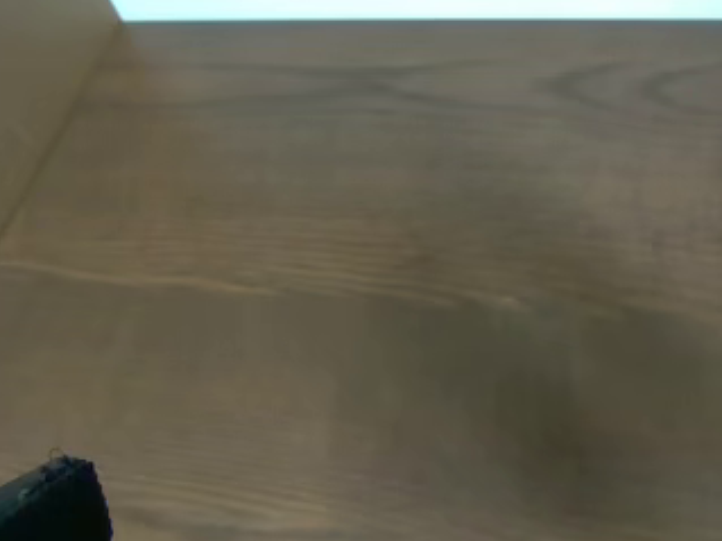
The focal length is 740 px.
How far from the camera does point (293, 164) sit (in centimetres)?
71.7

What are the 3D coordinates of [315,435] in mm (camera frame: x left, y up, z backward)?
(32, -124, -565)

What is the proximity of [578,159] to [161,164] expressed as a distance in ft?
1.34

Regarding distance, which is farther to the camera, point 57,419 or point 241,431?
point 57,419

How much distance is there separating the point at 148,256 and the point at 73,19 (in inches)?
11.86

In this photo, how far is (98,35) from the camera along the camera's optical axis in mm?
851

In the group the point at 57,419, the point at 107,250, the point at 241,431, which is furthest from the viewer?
the point at 107,250

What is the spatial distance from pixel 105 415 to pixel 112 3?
498 millimetres

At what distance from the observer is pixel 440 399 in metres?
0.56

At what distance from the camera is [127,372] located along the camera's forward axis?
0.63 m

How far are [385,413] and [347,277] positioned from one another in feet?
0.42

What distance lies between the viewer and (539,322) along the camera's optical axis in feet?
1.88

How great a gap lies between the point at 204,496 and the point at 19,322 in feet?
0.83

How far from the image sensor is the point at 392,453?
0.54 meters

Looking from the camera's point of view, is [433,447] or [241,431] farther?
[241,431]

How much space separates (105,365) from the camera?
0.64 meters

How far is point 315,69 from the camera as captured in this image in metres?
0.78

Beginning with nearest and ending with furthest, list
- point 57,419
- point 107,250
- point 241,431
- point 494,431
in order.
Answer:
point 494,431 < point 241,431 < point 57,419 < point 107,250

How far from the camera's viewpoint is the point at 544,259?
602 mm

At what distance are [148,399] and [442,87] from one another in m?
0.40

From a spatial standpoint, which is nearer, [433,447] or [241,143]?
[433,447]

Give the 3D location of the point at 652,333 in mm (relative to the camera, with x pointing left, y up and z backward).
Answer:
(-224, -49, -547)

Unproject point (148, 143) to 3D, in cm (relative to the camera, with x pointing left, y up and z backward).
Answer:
(21.6, 13.0, -77.4)
